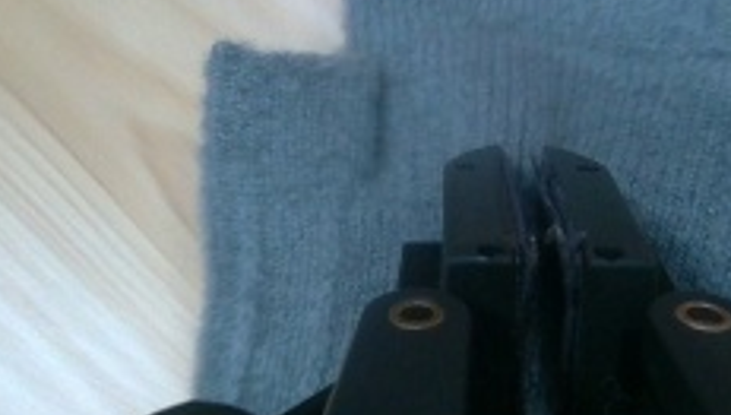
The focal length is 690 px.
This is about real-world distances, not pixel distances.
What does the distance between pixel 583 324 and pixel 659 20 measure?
55mm

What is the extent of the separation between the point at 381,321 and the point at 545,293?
0.024 metres

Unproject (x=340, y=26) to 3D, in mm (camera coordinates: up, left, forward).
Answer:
(38, 5, 146)

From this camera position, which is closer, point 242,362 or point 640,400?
point 640,400

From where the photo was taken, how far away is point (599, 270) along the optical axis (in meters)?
0.069

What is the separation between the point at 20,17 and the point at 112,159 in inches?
1.62

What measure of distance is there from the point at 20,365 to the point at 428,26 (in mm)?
94

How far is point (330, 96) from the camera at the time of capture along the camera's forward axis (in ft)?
0.331

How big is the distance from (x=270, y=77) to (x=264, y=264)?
2.8 cm

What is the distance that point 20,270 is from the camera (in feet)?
0.450

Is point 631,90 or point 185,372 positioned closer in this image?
point 631,90

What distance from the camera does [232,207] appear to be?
104 mm

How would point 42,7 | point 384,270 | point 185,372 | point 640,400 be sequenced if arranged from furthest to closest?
point 42,7 > point 185,372 > point 384,270 > point 640,400

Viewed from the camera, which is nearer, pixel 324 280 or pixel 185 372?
pixel 324 280

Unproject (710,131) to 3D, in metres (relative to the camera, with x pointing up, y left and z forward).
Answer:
(0.011, -0.049, 0.093)

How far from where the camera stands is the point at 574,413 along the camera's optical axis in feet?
0.243

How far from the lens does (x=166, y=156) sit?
0.463 ft

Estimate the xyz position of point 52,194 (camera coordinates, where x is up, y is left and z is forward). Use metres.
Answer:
(0.003, 0.060, 0.141)

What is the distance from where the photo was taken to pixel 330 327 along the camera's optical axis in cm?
9.8

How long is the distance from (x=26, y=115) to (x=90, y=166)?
0.018 m

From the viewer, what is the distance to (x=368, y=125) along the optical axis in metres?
0.100

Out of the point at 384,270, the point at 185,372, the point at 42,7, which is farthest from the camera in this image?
the point at 42,7

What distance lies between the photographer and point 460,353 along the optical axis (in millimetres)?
63
